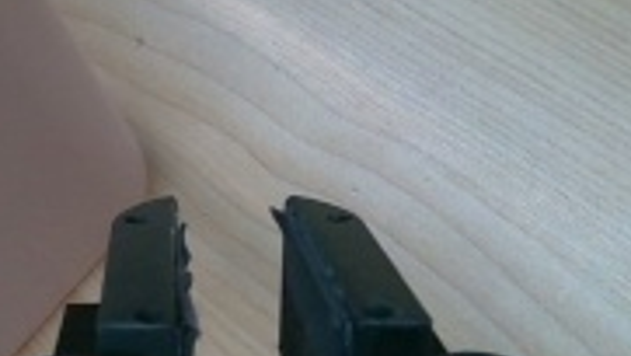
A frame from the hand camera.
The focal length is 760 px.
[request] Report the depth value at the point at 346,85. In millimeters, please. Format: JSON
[reply] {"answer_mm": 248}
[request] Which is farther out, the point at 64,155 or the point at 85,232? Format: JSON
[reply] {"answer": "point at 85,232"}
[request] closer one? the point at 224,197 / the point at 388,308
Format: JSON
[reply] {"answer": "point at 388,308"}
[request] What's the distance from my viewpoint to the point at 203,298 in millimeters? Format: JSON
[reply] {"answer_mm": 225}
[request] how far the point at 346,85 from the point at 64,155
In millimeters, please. Format: JSON
[reply] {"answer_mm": 98}
[request] How far back from the lens is the point at 573,221 in millimeters? Format: JSON
[reply] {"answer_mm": 228}
[request] What's the as-the-crow-flies distance from the point at 388,308 to the point at 203,298 in millimeters? Format: JSON
[reply] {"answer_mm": 155}
[request] How long would a straight line from the point at 224,197 to the point at 573,221 be in millimeters? Format: JSON
[reply] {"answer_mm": 99}
